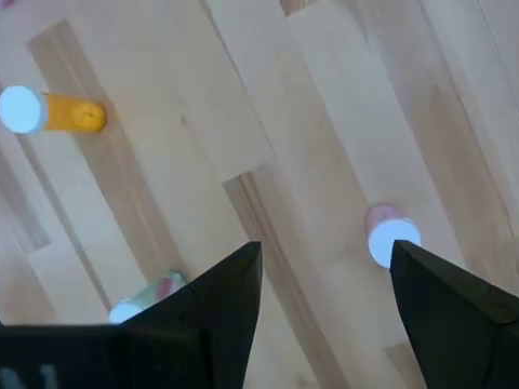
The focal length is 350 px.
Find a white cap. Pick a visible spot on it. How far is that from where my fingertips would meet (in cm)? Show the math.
Where the fingertips would meet: at (328, 257), depth ~ 10.9 cm
White cap: at (23, 107), depth ~ 19.5 cm
Ahead = object depth - fingertip depth = 19.5 - 10.9 = 8.6 cm
Right of the fingertips ~ -16.3 cm
Down from the fingertips ~ -6.9 cm
Total distance = sqrt(ahead**2 + right**2 + down**2) = sqrt(8.6**2 + (-16.3)**2 + (-6.9)**2) = 19.7 cm
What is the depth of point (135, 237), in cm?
26.4
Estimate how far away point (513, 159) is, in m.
0.21
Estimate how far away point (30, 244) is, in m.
0.28
